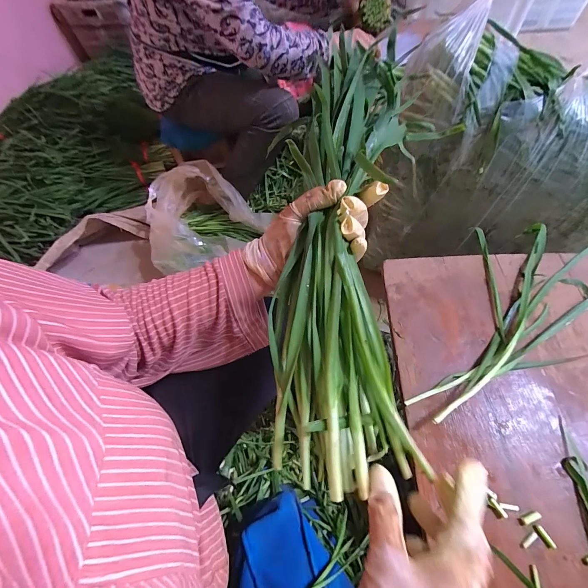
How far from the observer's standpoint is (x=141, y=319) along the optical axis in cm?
32.3

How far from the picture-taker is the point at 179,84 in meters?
0.877

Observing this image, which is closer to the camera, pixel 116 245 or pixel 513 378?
pixel 513 378

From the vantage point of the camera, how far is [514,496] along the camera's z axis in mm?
370

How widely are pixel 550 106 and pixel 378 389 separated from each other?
2.028ft

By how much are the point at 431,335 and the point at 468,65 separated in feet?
1.572

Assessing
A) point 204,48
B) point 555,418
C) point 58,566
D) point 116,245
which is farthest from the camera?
point 116,245

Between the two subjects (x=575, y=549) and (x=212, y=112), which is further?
(x=212, y=112)

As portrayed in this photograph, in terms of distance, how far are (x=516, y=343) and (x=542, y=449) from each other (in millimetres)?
143

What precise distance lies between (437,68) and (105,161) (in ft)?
3.759

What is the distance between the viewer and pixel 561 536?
0.348m

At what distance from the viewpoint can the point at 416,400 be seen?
17.32 inches

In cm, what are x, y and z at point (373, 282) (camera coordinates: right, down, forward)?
(25.0, -3.6, 95.8)

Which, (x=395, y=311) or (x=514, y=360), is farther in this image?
(x=395, y=311)

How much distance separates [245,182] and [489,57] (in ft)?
2.363

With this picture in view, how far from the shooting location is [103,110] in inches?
46.16

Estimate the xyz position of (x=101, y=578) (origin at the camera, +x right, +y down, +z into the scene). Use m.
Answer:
(-0.102, 0.150, 0.162)

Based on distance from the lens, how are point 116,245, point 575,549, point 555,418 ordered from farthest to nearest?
1. point 116,245
2. point 555,418
3. point 575,549

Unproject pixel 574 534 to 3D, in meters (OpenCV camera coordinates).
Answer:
(0.320, 0.274, 0.349)

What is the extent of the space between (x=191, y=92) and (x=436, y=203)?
0.754m

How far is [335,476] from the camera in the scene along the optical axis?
23.1cm

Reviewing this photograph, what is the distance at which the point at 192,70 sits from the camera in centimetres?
86.0

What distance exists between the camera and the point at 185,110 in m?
0.925
